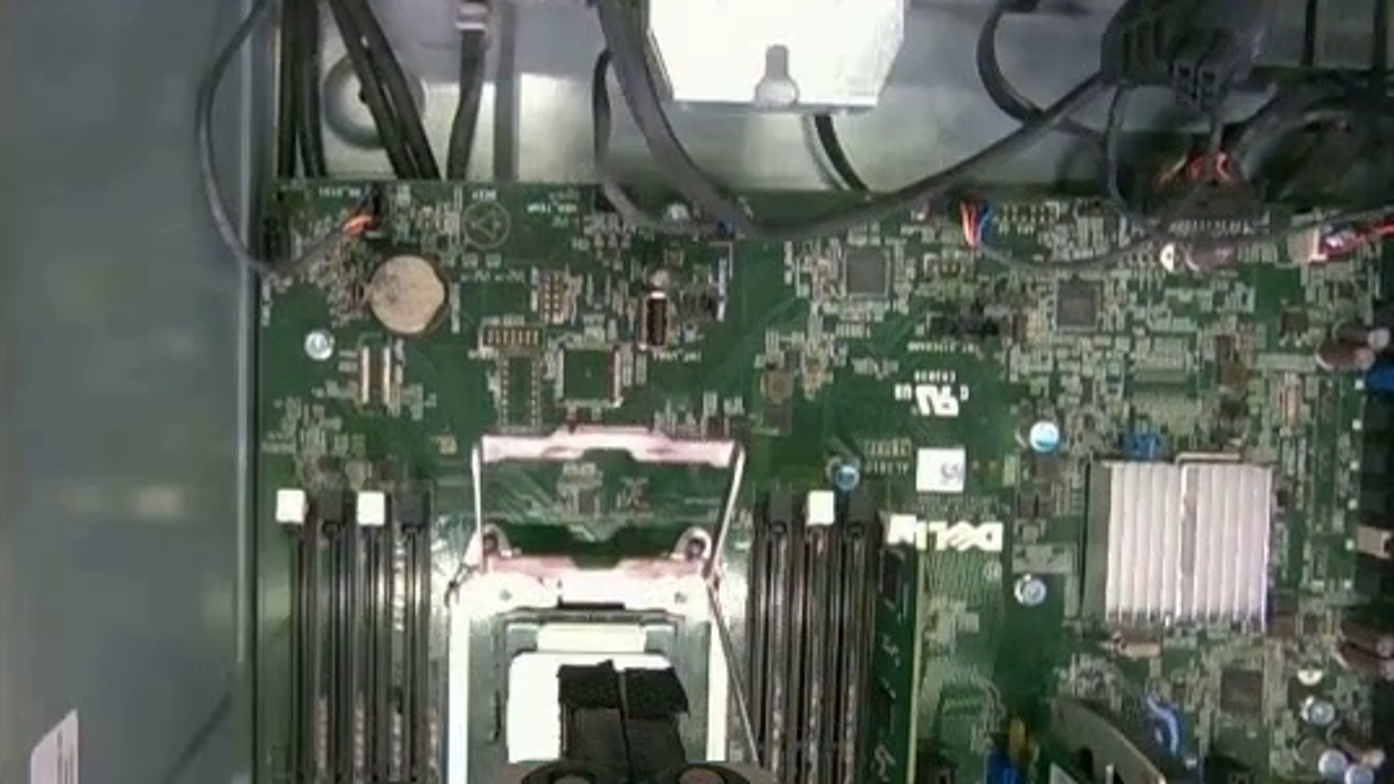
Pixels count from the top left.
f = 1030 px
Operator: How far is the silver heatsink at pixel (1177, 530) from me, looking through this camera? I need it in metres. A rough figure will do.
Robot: Around 0.28 m.
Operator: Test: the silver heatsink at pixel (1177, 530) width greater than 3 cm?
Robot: yes
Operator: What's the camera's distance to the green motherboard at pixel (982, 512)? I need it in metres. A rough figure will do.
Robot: 0.28 m or so.
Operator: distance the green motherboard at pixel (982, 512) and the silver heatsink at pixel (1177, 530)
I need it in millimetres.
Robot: Close to 51 mm.
